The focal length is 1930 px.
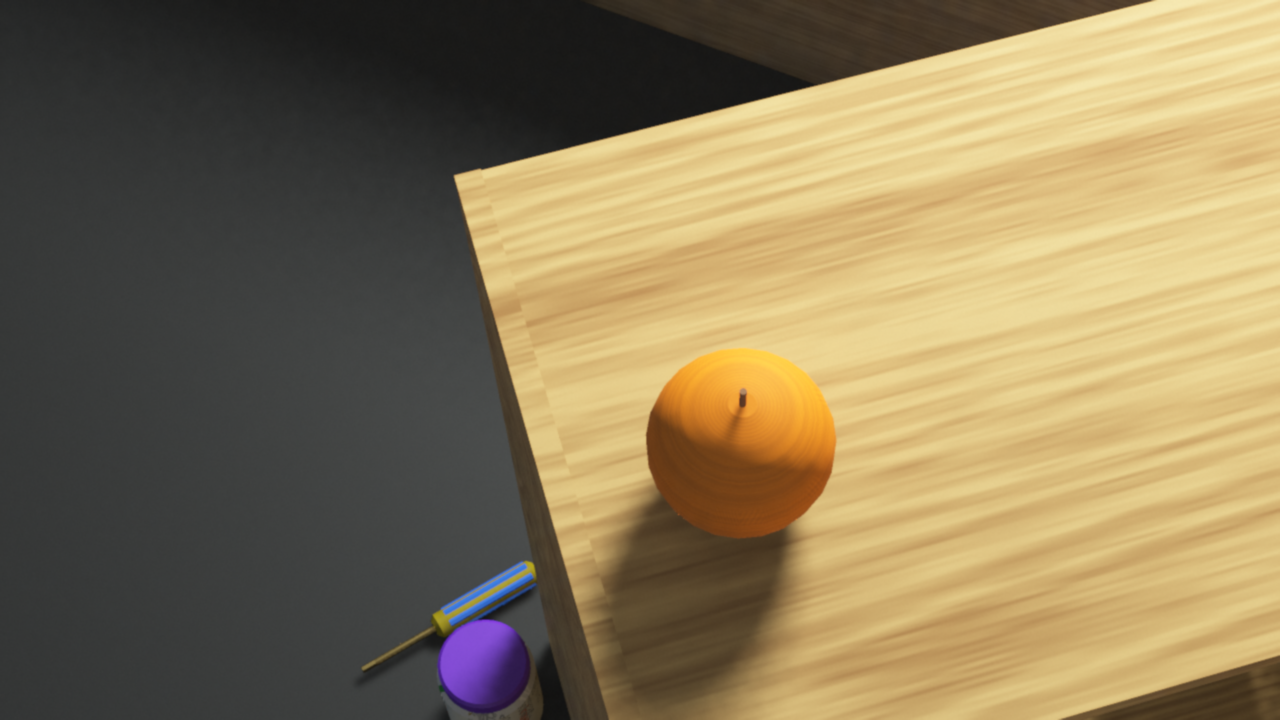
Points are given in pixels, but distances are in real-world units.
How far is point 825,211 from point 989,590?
0.169 metres

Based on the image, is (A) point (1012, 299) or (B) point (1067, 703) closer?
(B) point (1067, 703)

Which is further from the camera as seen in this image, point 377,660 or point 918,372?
point 377,660

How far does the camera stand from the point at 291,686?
128.3 cm

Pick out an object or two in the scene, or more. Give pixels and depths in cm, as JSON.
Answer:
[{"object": "screwdriver", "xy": [470, 607], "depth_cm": 128.7}]

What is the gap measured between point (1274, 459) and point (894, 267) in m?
0.159

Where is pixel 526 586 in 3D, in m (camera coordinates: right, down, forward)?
(-0.076, 0.152, 1.298)

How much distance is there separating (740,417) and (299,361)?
785 mm

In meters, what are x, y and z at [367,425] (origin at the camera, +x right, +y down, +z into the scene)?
(-0.193, 0.046, 1.369)

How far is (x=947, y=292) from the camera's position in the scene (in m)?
0.753

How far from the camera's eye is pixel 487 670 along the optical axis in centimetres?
118.6

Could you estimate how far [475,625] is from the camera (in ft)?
3.936

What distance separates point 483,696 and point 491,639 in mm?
37

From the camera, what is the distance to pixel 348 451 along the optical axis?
1.360 metres

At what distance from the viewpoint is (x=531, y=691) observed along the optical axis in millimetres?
1202

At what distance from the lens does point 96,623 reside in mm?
1307

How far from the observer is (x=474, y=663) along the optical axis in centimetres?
118.9
